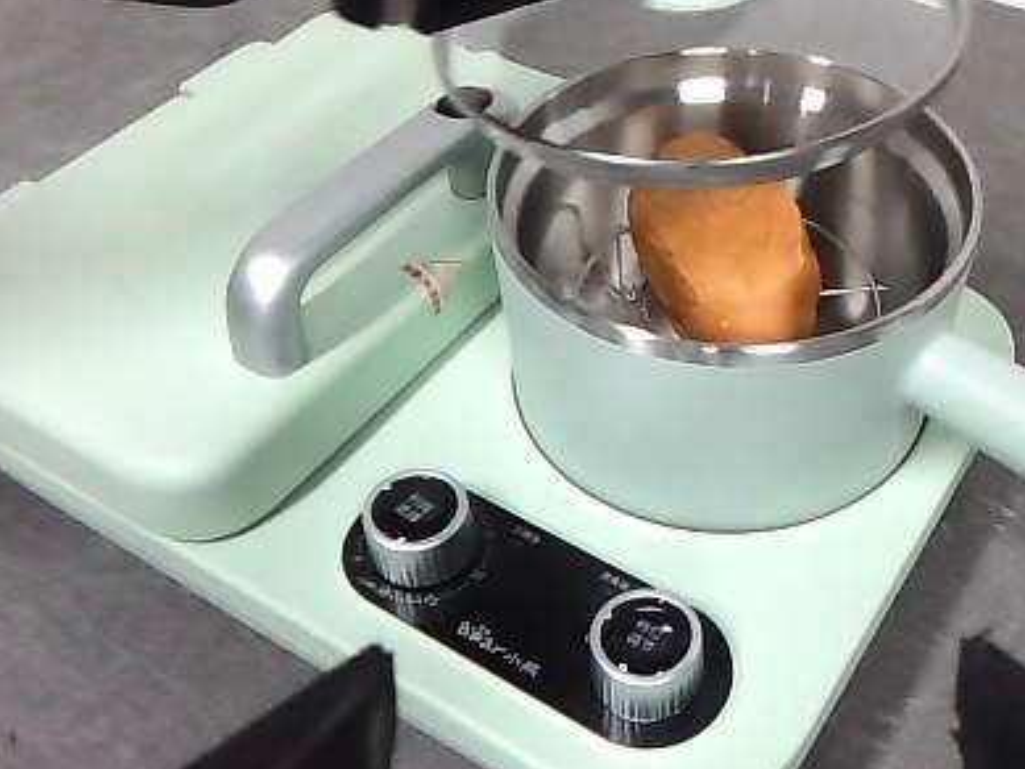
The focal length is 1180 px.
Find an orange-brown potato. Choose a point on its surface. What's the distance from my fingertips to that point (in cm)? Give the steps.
Where the fingertips would meet: at (681, 681), depth ≈ 12.3 cm
Orange-brown potato: at (731, 262), depth ≈ 36.4 cm
Ahead = object depth − fingertip depth = 36.4 − 12.3 = 24.1 cm
Right of the fingertips ≈ 1.7 cm
Down from the fingertips ≈ -7.1 cm
Distance = √(ahead² + right² + down²) = √(24.1² + 1.7² + (-7.1)²) = 25.2 cm
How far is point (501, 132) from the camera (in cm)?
35.3
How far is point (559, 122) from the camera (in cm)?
39.6
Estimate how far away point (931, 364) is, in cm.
35.5
